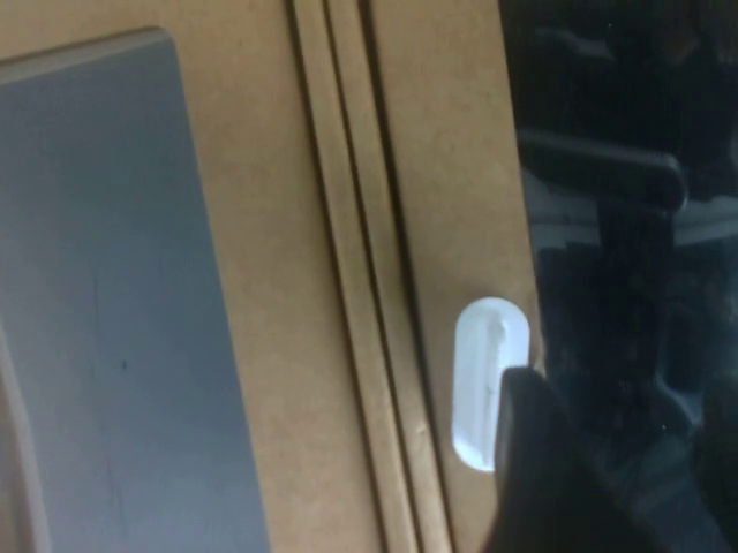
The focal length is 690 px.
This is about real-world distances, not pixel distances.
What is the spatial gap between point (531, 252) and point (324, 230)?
1.87 inches

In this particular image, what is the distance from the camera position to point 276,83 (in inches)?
6.31

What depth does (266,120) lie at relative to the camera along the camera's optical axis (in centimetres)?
16.2

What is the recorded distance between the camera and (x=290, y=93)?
0.16m

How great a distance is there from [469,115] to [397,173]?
0.02 meters

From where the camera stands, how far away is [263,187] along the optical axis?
0.537 feet

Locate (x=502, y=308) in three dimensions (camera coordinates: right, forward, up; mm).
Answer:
(32, 158, -5)

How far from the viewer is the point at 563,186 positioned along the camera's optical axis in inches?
6.26

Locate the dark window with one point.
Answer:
[623, 230]

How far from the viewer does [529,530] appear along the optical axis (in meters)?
0.07

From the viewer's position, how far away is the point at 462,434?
0.16 metres

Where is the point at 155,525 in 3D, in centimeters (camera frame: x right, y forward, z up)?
(-5.2, 17.9, -6.2)

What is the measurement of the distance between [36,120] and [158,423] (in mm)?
80

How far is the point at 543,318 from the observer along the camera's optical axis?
162 millimetres

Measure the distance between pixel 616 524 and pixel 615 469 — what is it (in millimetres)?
101
